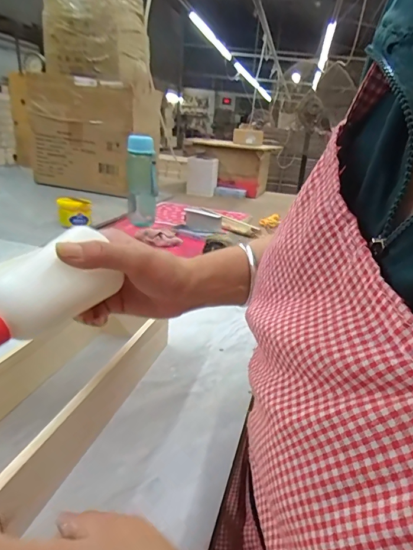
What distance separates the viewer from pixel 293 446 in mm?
144

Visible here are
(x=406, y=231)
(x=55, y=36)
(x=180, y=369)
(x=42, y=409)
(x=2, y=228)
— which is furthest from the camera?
(x=55, y=36)

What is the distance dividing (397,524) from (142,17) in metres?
1.893

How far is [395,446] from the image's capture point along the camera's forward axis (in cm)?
10.9

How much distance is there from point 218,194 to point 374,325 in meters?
1.543

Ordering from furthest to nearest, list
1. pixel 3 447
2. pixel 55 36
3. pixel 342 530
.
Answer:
pixel 55 36 → pixel 3 447 → pixel 342 530

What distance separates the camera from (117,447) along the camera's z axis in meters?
0.326

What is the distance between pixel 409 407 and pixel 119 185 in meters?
1.311

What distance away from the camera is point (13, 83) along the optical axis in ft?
5.389

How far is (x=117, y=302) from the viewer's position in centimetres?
36.3

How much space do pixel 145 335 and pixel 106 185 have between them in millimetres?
1029

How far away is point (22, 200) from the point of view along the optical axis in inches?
47.72

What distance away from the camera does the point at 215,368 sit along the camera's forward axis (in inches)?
17.51

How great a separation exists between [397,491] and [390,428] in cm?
1.8

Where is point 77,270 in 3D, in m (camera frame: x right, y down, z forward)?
(-0.099, -0.002, 0.293)

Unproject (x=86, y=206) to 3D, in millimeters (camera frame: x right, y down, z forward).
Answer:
(-288, -162, 935)

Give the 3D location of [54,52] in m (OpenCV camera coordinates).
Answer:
(-0.584, -0.855, 1.553)

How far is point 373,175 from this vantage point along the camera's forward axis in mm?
172

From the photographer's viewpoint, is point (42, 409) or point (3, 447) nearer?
point (3, 447)

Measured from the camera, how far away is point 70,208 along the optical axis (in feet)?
3.026

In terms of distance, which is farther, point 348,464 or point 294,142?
point 294,142

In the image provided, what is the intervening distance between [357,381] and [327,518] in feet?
0.158

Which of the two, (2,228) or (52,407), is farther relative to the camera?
(2,228)
